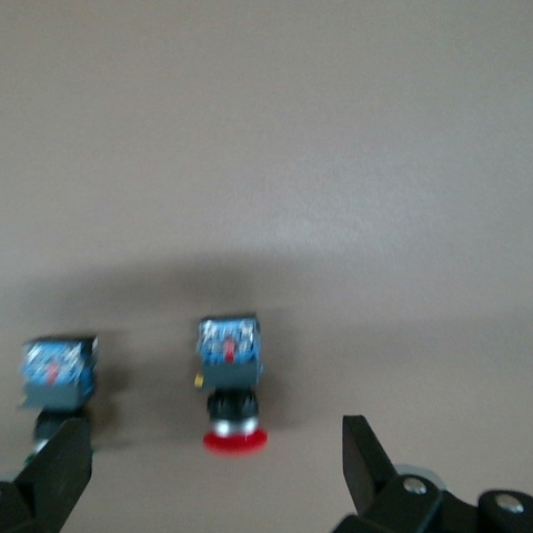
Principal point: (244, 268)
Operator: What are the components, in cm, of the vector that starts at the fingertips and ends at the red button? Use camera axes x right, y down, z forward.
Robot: (0.6, 4.4, 9.0)
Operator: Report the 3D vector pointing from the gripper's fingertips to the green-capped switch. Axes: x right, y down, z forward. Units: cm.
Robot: (-9.8, 0.6, 8.8)
